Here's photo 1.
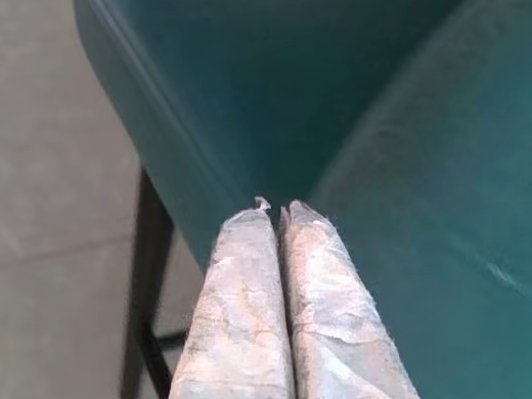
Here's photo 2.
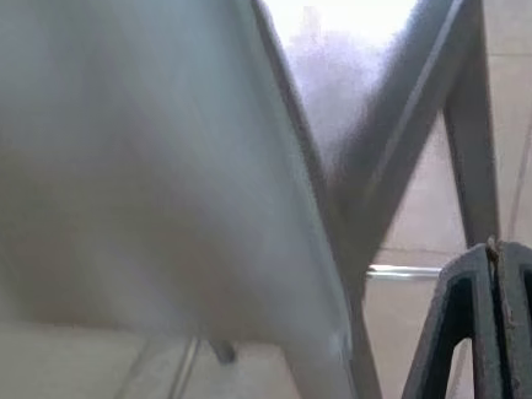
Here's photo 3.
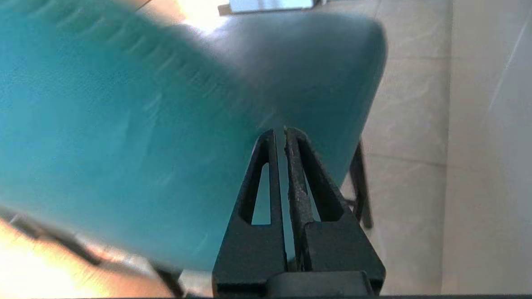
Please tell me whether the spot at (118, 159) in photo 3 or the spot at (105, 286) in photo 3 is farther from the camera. spot at (105, 286) in photo 3
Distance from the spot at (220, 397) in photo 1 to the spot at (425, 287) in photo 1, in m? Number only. 0.12
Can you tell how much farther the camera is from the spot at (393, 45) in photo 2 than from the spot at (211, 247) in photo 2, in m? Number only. 0.18
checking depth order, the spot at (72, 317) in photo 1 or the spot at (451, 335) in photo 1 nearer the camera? spot at (451, 335) in photo 1
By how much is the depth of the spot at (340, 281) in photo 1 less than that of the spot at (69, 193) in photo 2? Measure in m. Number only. 0.28
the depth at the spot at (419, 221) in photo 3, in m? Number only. 0.79
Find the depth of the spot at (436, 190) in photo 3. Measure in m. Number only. 0.84
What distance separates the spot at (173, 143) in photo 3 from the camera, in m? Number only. 0.13
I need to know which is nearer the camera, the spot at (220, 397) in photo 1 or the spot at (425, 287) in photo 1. spot at (220, 397) in photo 1
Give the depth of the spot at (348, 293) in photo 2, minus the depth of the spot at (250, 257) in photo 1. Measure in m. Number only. 0.29
